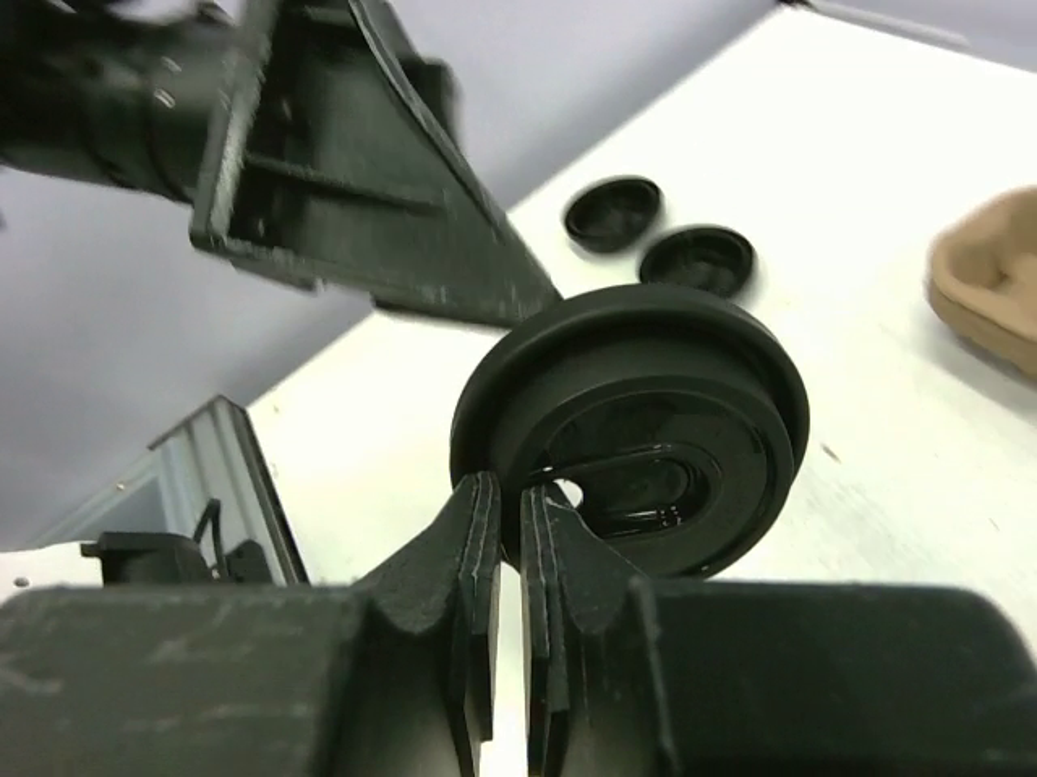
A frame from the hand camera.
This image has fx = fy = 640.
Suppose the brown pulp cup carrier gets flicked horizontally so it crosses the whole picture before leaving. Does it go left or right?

left

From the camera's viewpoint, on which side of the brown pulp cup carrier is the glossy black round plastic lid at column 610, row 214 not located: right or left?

right

